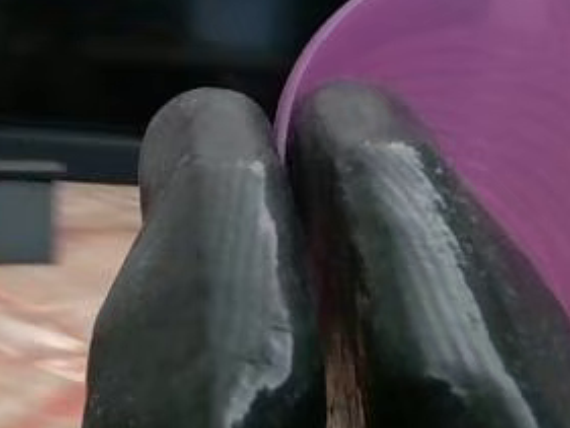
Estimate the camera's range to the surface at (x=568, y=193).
13.3 cm
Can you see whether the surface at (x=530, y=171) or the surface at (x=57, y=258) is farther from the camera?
The surface at (x=57, y=258)
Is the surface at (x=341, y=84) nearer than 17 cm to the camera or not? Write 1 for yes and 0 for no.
1
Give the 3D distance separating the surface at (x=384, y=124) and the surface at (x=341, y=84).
1.5 cm
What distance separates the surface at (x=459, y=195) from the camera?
7.2 cm
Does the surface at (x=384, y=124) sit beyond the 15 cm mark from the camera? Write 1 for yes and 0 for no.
0
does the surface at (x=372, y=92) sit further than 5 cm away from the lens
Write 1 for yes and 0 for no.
1
